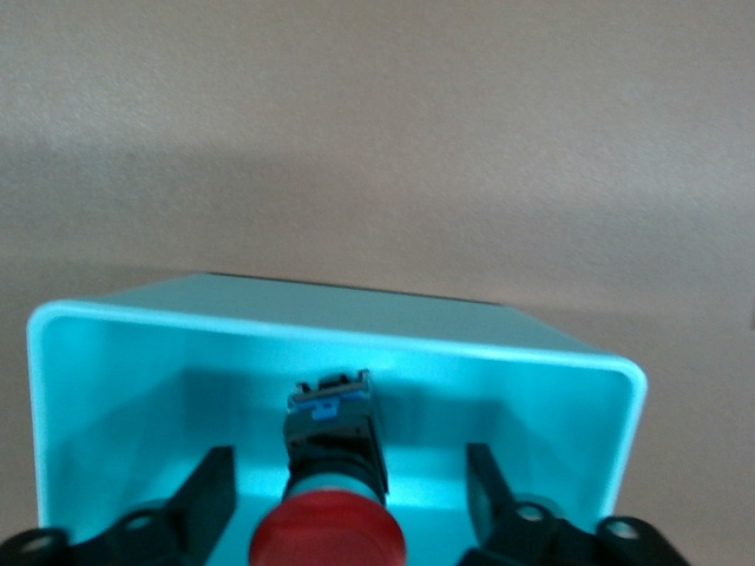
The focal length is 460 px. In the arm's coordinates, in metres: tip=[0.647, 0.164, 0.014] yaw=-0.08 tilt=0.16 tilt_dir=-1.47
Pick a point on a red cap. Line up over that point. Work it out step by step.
Red cap: at (334, 527)
Going straight down, the gripper lands at: (354, 423)
Offset right in the image: about -0.002 m
Offset up in the image: about 0.020 m (measured parallel to the ground, though from here the point appears below the landing spot)
Image right, in the arm's axes = (cos(yaw), sin(yaw)) = (cos(-0.08), sin(-0.08)) = (0.997, -0.080)
Image up, in the arm's axes = (-sin(yaw), cos(yaw)) = (0.080, 0.997)
Move = offset right * image right + offset up * image up = -0.002 * (0.997, -0.080) + 0.020 * (0.080, 0.997) = (0.000, 0.020) m
Goal = tip + move = (0.647, 0.164) + (0.000, 0.020) = (0.647, 0.184) m
Distance to move = sqrt(0.000^2 + 0.020^2) = 0.02000 m
Lined up before the move (within 0.02 m)? 0.02000 >= 0.02, so no
